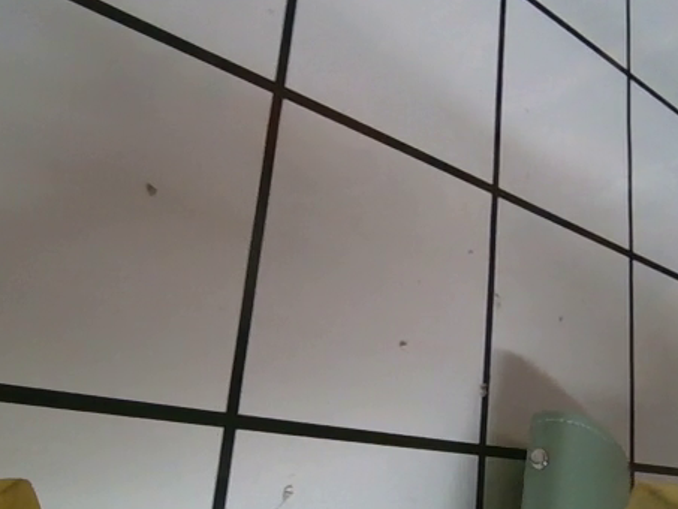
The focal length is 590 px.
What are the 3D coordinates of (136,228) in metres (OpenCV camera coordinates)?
(-0.052, -0.007, 0.151)

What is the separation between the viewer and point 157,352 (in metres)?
0.15

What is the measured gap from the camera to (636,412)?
0.27m

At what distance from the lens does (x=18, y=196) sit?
136 millimetres

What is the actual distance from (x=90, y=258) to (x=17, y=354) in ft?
0.09

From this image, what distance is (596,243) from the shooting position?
275 mm

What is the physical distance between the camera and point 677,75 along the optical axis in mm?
356

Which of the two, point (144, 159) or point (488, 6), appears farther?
point (488, 6)

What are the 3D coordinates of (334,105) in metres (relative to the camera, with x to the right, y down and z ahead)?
(-0.002, -0.048, 0.197)

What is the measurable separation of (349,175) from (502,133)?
0.281 feet

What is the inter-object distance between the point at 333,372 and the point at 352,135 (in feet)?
0.26

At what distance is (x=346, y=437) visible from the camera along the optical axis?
176 millimetres

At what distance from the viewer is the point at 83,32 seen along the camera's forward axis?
0.500 ft

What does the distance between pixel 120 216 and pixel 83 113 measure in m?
0.03

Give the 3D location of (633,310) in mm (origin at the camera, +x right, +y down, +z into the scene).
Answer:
(141, 27, 285)

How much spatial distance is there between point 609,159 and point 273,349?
0.21 meters

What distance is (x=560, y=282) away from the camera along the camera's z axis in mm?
253

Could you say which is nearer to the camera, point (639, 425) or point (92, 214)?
point (92, 214)

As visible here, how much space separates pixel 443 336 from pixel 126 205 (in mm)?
115

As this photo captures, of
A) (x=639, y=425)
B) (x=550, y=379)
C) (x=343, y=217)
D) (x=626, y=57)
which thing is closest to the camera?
(x=343, y=217)

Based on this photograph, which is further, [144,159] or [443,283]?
[443,283]

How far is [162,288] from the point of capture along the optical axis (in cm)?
15.2

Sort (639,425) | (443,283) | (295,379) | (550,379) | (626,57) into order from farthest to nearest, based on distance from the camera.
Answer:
(626,57) > (639,425) > (550,379) > (443,283) > (295,379)
